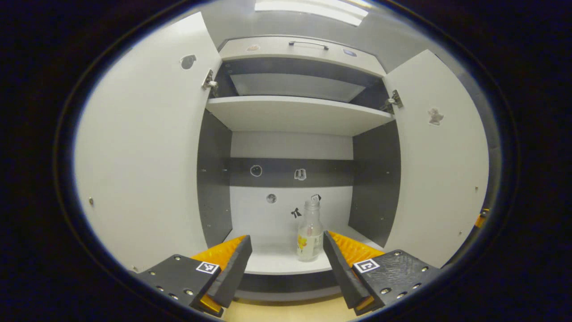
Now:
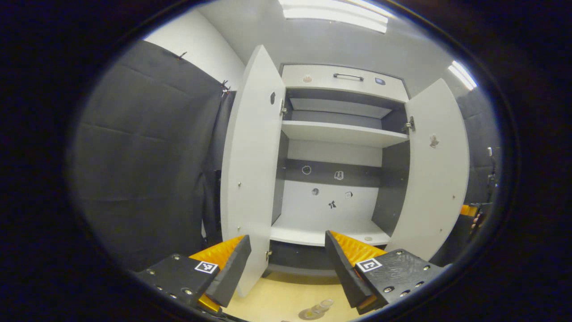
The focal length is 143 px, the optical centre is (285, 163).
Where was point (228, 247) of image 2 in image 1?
on the gripper
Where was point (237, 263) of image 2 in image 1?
on the gripper
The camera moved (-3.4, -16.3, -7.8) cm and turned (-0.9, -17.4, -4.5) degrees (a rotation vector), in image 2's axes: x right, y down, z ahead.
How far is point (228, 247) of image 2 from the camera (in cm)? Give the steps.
In image 1: it moves with the camera, so can't triangulate
Depth by eye ~ 11.0 cm
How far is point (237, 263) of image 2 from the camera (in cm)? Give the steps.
In image 1: it moves with the camera, so can't triangulate
Depth by eye ~ 9.3 cm
